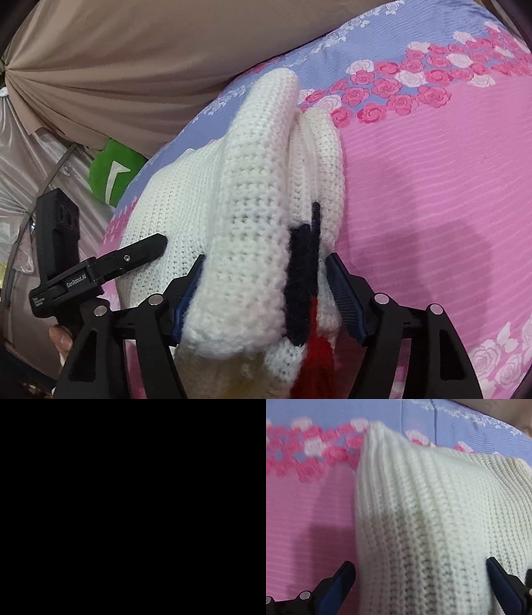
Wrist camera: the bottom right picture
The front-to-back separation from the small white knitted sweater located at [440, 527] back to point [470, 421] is 24.1cm.
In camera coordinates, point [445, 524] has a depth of 8.6cm.
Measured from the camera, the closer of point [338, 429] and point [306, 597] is point [306, 597].
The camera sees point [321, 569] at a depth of 11.7cm.
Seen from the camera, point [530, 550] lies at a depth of 10.8cm.
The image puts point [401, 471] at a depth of 10.8cm.
